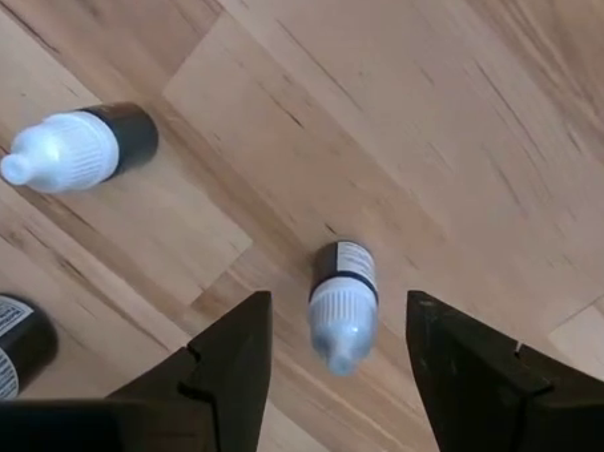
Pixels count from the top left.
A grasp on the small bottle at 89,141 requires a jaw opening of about 18 millimeters.
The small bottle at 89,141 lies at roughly 96 millimeters from the camera.
